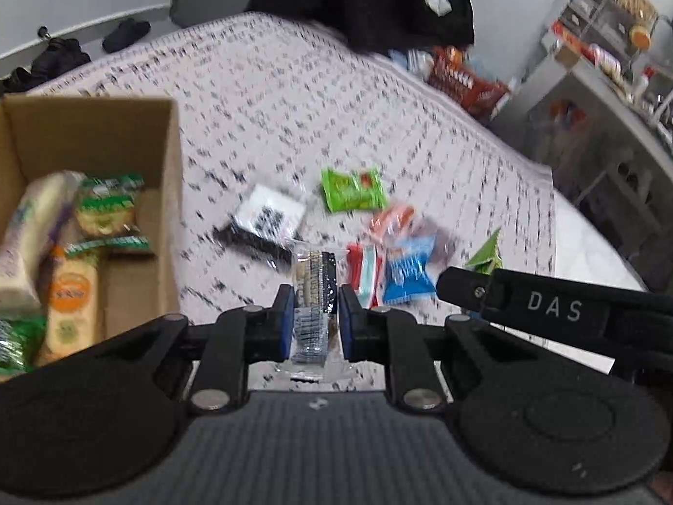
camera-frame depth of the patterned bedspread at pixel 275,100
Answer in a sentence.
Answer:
It's about 43.2 cm away.
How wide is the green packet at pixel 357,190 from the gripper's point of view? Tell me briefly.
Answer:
Close to 3.6 cm.
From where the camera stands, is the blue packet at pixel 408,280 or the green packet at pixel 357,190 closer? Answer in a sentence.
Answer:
The blue packet is closer.
